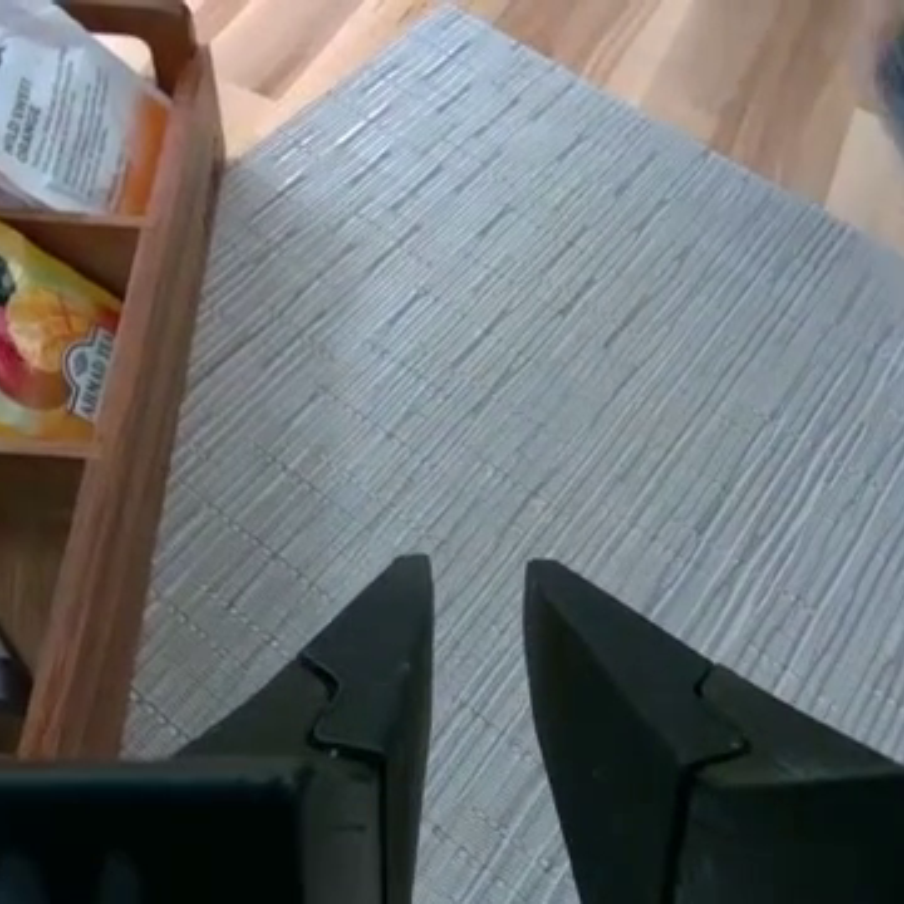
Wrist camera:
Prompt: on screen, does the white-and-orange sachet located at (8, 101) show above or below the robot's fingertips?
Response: The white-and-orange sachet located at (8, 101) appears above the robot's fingertips in the shot.

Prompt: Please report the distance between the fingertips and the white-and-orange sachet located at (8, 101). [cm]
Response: My estimate: 22.3 centimeters.

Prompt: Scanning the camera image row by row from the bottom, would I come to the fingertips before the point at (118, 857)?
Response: No.

